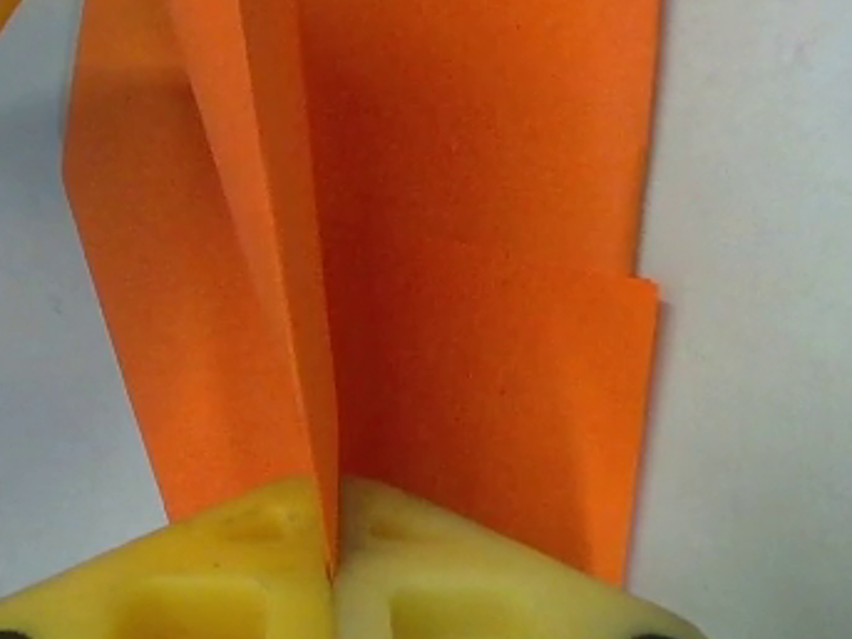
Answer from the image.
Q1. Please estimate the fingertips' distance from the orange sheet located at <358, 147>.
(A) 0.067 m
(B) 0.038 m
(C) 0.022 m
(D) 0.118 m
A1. (B) 0.038 m

